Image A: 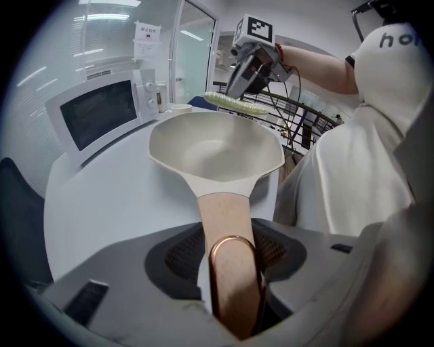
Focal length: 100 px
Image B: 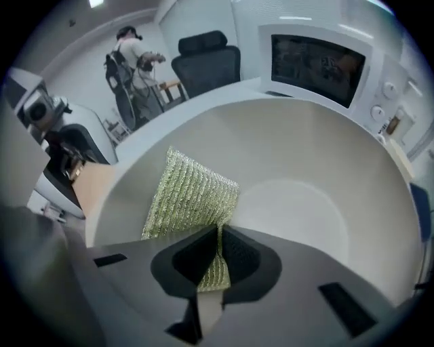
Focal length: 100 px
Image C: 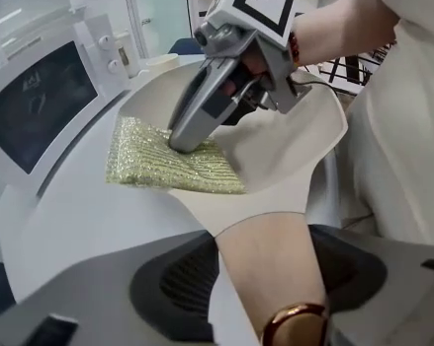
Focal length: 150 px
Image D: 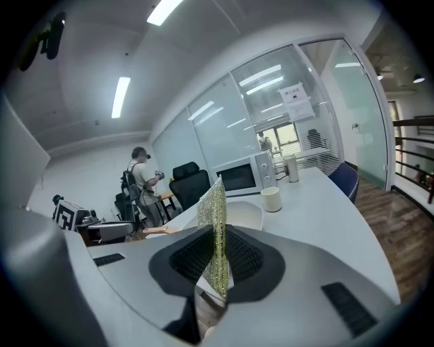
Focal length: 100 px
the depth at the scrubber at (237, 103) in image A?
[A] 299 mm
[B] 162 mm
[B]
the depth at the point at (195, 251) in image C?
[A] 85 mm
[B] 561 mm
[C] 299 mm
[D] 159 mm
[A]
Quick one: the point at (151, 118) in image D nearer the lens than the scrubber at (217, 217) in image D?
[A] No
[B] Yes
[A]
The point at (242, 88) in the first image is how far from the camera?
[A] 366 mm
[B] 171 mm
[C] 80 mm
[B]
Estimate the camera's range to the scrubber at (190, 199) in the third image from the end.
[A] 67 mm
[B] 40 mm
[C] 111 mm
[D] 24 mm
[C]
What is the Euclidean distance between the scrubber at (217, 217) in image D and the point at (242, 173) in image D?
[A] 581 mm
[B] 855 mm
[A]
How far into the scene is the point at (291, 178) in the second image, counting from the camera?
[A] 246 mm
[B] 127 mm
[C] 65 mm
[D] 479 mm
[B]
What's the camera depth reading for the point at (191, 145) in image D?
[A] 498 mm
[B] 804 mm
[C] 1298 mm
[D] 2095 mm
[D]
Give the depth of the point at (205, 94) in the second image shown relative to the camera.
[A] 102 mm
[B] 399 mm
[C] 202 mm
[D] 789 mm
[B]
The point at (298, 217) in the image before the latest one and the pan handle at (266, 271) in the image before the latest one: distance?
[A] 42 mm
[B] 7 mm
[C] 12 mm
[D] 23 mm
[A]
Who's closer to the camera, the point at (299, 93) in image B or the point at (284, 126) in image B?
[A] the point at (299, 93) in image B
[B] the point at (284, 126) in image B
[B]
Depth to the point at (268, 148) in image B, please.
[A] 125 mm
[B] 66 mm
[A]
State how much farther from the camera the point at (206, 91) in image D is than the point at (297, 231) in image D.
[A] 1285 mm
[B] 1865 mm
[A]
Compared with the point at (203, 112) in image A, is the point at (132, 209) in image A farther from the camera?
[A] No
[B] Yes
[A]
